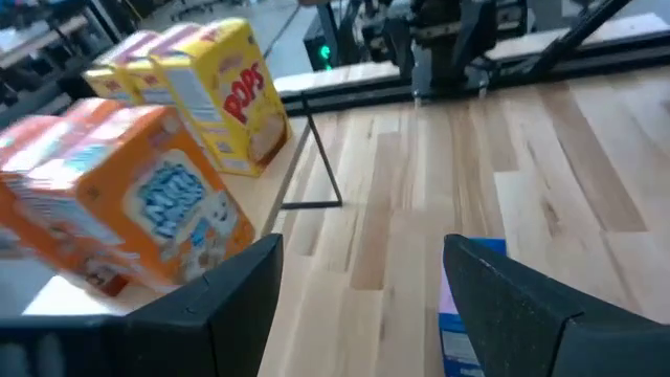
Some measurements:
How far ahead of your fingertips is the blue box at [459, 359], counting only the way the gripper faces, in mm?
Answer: 88
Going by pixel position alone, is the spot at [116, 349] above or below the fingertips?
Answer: below
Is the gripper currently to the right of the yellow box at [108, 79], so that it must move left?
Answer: yes
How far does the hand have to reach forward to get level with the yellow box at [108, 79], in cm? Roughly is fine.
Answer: 21
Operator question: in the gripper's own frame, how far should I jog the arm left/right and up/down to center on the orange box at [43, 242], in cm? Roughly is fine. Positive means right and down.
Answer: -20, 5
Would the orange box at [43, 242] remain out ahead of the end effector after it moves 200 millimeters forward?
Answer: no
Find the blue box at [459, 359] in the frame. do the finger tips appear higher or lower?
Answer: higher
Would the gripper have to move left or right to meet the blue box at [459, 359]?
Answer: right
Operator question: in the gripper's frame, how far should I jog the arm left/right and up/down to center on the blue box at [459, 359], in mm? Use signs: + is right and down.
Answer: 76, 139
